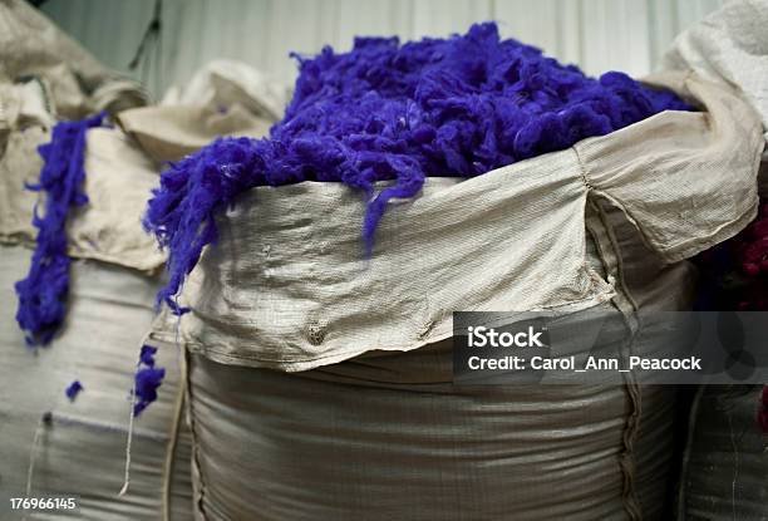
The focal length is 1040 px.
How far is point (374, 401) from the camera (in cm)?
152.5
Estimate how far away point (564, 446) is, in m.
1.558
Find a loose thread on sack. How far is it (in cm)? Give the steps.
Location: (128, 443)
Edge pixels: (122, 496), (134, 379)
Span in pixels = √((134 - 122)² + (496 - 379)²) = 118 px
True span ≈ 19.8 cm
Depth = focal length · true span / span in pixels = 1040 · 19.8 / 118 = 174.5 cm
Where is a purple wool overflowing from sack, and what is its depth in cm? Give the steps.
Location: (397, 128)
Edge pixels: (152, 200), (672, 94)
Span in pixels = √((672 - 152)² + (200 - 94)²) = 531 px
True span ≈ 81.5 cm
Depth = focal length · true span / span in pixels = 1040 · 81.5 / 531 = 159.6 cm
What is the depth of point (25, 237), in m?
2.064
